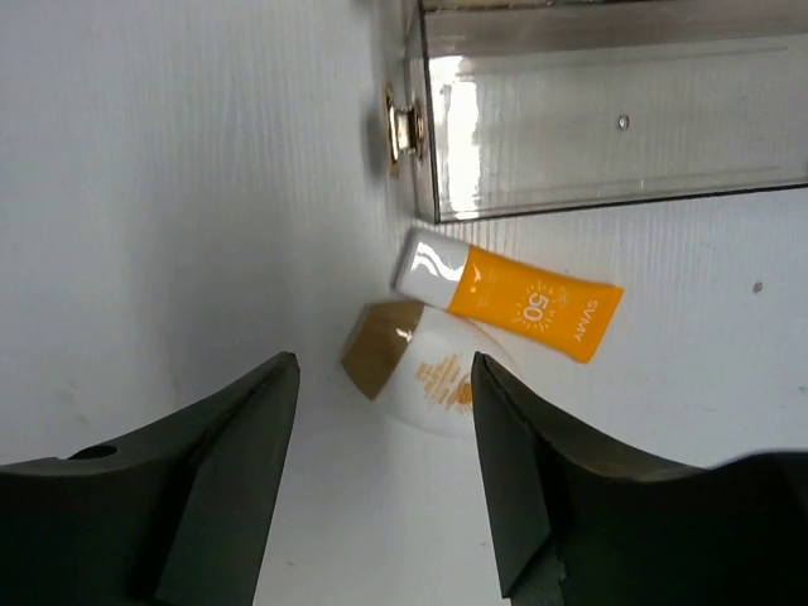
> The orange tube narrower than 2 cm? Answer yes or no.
no
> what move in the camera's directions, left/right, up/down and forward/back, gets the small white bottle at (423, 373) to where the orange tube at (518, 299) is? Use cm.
right by 4.7, up by 3.6, forward by 0.4
